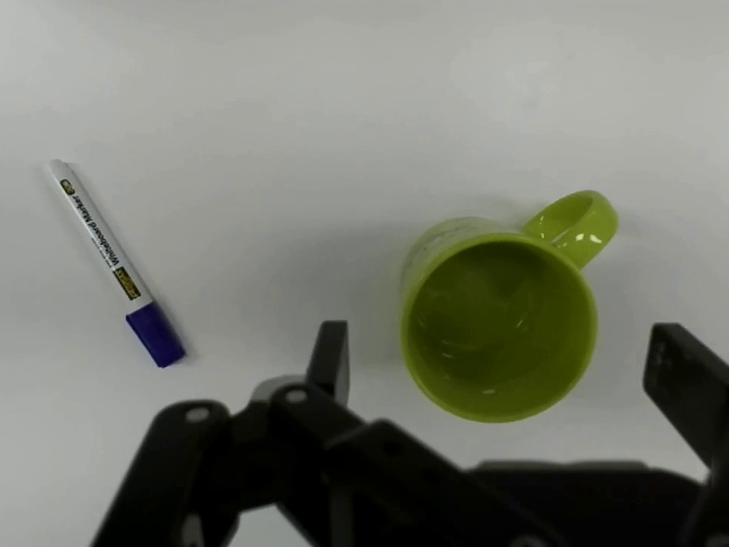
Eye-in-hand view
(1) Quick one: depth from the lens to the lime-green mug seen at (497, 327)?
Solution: ~0.331 metres
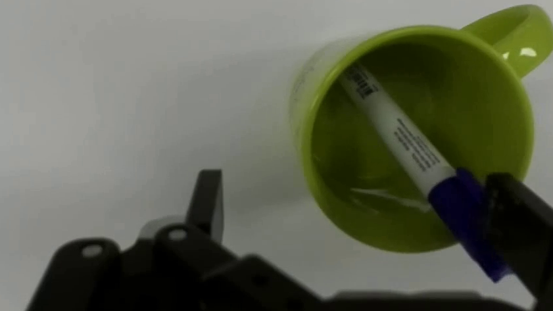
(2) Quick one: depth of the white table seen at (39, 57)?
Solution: ~0.258 metres
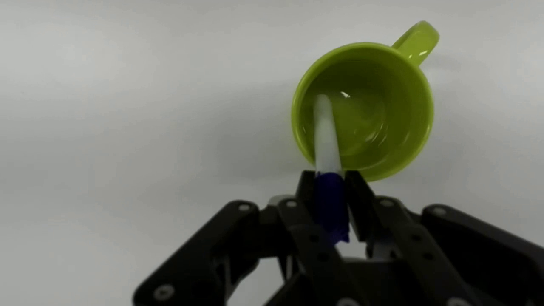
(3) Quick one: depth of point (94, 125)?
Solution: ~0.303 metres
